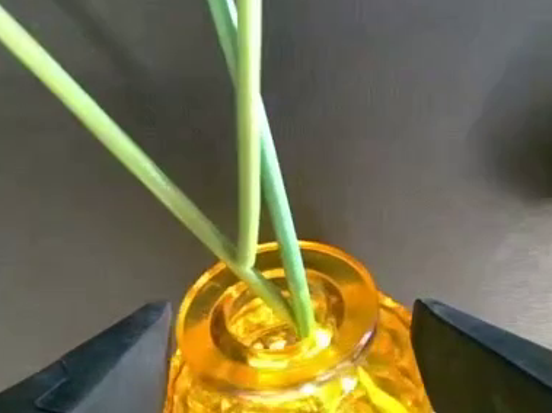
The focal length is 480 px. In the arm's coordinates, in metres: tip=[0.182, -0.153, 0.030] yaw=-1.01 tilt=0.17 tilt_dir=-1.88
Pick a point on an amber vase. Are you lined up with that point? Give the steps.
Amber vase: pixel (284, 370)
Spot straight below the gripper: (303, 320)
Error right in the picture ≈ -0.006 m
Error up in the picture ≈ -0.003 m
Picture right, in the arm's axes = (cos(yaw), sin(yaw)) = (cos(-1.01), sin(-1.01)) = (0.532, -0.847)
Picture up, in the arm's axes = (-sin(yaw), cos(yaw)) = (0.847, 0.532)
Move = error right × picture right + error up × picture up = -0.006 × (0.532, -0.847) + (-0.003) × (0.847, 0.532) = (-0.006, 0.003) m
New position = tip + move = (0.182, -0.153) + (-0.006, 0.003) = (0.176, -0.150) m
Distance to move = √((-0.006)² + 0.003²) = 0.007 m
Lined up (within 0.02 m)? 0.007 < 0.02, so yes
